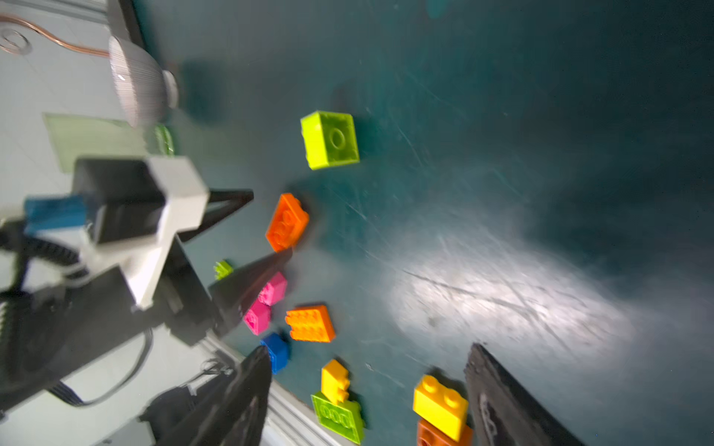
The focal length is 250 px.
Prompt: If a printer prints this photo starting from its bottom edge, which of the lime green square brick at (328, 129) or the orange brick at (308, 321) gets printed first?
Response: The orange brick.

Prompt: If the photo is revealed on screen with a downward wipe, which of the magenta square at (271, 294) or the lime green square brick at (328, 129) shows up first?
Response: The lime green square brick.

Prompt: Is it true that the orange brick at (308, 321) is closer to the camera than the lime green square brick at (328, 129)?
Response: No.

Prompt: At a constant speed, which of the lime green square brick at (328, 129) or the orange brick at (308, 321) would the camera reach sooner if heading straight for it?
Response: The lime green square brick.

